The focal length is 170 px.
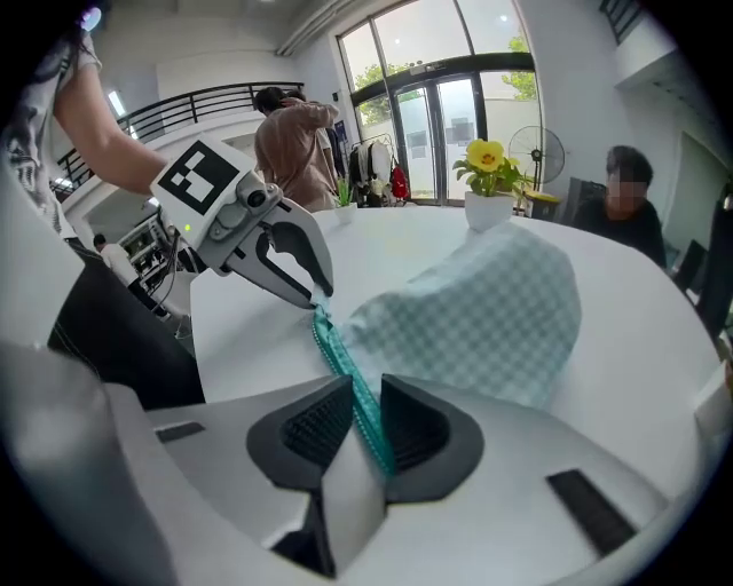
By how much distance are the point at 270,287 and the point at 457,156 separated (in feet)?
11.933

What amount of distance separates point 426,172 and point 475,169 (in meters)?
3.534

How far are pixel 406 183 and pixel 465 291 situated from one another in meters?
3.657

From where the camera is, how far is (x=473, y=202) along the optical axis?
25.3 cm

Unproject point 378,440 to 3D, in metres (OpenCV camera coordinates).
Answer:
(0.008, 0.103, 0.095)

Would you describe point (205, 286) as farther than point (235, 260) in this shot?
Yes

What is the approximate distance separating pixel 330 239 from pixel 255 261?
0.820ft

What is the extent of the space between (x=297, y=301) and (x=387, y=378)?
110mm

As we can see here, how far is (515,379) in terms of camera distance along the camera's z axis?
0.072 meters

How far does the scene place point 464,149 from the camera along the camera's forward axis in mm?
2234

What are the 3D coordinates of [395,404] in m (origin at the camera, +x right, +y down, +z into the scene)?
(0.017, 0.067, 0.087)

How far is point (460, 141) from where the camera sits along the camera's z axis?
218.4 cm

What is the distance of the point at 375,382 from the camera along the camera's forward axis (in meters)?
0.116

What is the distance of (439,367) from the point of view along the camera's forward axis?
95mm

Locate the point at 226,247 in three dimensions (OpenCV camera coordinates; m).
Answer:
(-0.126, -0.037, 0.128)

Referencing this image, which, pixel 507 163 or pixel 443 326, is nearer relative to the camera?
pixel 443 326

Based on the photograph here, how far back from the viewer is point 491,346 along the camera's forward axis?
0.278 feet

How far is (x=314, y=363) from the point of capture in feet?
0.445

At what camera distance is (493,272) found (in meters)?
0.093

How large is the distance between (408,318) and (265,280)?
0.429 ft

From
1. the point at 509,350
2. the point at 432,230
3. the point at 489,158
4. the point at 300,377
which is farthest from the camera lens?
the point at 432,230

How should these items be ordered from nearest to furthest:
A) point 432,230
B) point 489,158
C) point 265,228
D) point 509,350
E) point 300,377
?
point 509,350 → point 300,377 → point 265,228 → point 489,158 → point 432,230
